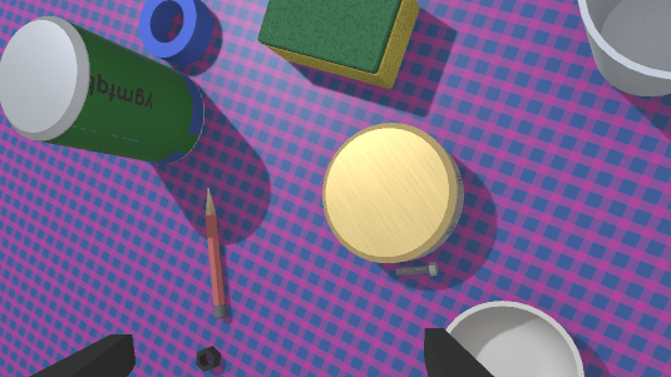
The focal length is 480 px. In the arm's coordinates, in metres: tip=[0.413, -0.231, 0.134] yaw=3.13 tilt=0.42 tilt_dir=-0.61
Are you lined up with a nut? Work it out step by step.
Nut: at (203, 361)
Where the gripper would land: (441, 276)
Error right in the image ≈ -0.183 m
Error up in the image ≈ -0.067 m
Image right, in the arm's axes = (cos(yaw), sin(yaw)) = (cos(3.13), sin(3.13)) = (-1.000, 0.012)
Image up, in the arm's axes = (-sin(yaw), cos(yaw)) = (-0.012, -1.000)
Move = error right * image right + error up * image up = -0.183 * (-1.000, 0.012) + (-0.067) * (-0.012, -1.000) = (0.184, 0.065) m
Goal = tip + move = (0.413, -0.231) + (0.184, 0.065) = (0.597, -0.166) m
Distance to move = sqrt(0.184^2 + 0.065^2) = 0.195 m
Lined up (within 0.02 m)? 0.195 >= 0.02, so no
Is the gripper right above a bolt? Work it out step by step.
Bolt: at (419, 269)
Where the gripper would land: (441, 276)
Error right in the image ≈ -0.013 m
Error up in the image ≈ 0.005 m
Image right, in the arm's axes = (cos(yaw), sin(yaw)) = (cos(3.13), sin(3.13)) = (-1.000, 0.012)
Image up, in the arm's axes = (-sin(yaw), cos(yaw)) = (-0.012, -1.000)
Move = error right * image right + error up * image up = -0.013 * (-1.000, 0.012) + 0.005 * (-0.012, -1.000) = (0.013, -0.005) m
Goal = tip + move = (0.413, -0.231) + (0.013, -0.005) = (0.426, -0.236) m
Distance to move = sqrt(0.013^2 + (-0.005)^2) = 0.014 m
Lined up (within 0.02 m)? 0.014 < 0.02, so yes
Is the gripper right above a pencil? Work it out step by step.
Pencil: at (215, 259)
Where the gripper would land: (441, 276)
Error right in the image ≈ -0.168 m
Error up in the image ≈ 0.011 m
Image right, in the arm's axes = (cos(yaw), sin(yaw)) = (cos(3.13), sin(3.13)) = (-1.000, 0.012)
Image up, in the arm's axes = (-sin(yaw), cos(yaw)) = (-0.012, -1.000)
Move = error right * image right + error up * image up = -0.168 * (-1.000, 0.012) + 0.011 * (-0.012, -1.000) = (0.168, -0.013) m
Goal = tip + move = (0.413, -0.231) + (0.168, -0.013) = (0.581, -0.244) m
Distance to move = sqrt(0.168^2 + (-0.013)^2) = 0.169 m
Lined up (within 0.02 m)? 0.169 >= 0.02, so no
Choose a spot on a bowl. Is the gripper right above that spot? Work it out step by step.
Bowl: at (526, 357)
Where the gripper would land: (441, 276)
Error right in the image ≈ 0.052 m
Error up in the image ≈ -0.047 m
Image right, in the arm's axes = (cos(yaw), sin(yaw)) = (cos(3.13), sin(3.13)) = (-1.000, 0.012)
Image up, in the arm's axes = (-sin(yaw), cos(yaw)) = (-0.012, -1.000)
Move = error right * image right + error up * image up = 0.052 * (-1.000, 0.012) + (-0.047) * (-0.012, -1.000) = (-0.051, 0.048) m
Goal = tip + move = (0.413, -0.231) + (-0.051, 0.048) = (0.362, -0.183) m
Distance to move = sqrt((-0.051)^2 + 0.048^2) = 0.070 m
Lined up (within 0.02 m)? 0.070 >= 0.02, so no
